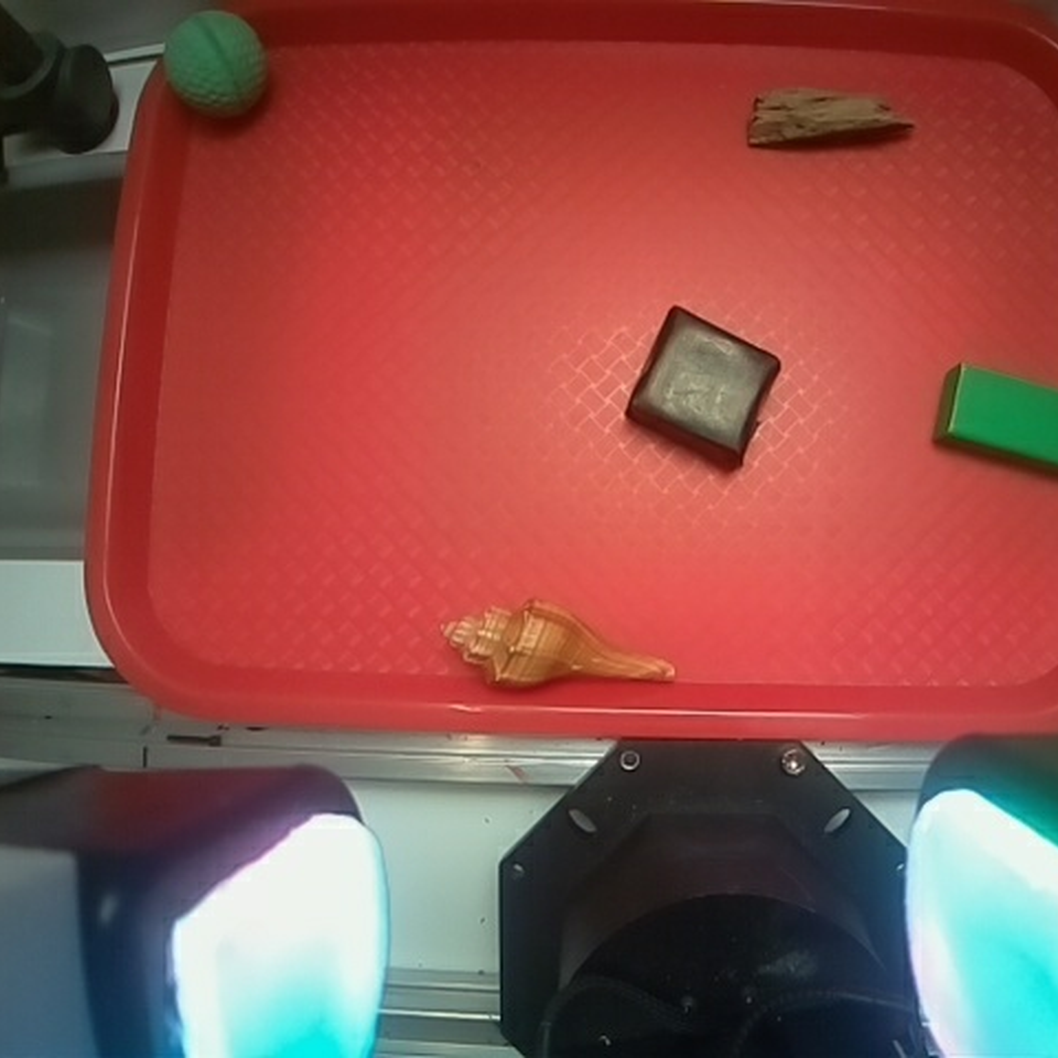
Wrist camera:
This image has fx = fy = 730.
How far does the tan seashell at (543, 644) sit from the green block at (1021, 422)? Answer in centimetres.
19.9 cm
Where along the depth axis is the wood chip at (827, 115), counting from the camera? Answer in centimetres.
29.0 cm
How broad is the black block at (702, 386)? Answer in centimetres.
4.5 cm
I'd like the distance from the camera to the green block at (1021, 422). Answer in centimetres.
27.2 cm
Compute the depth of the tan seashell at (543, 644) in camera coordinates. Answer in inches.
10.2 in
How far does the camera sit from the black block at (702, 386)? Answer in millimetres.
270 mm
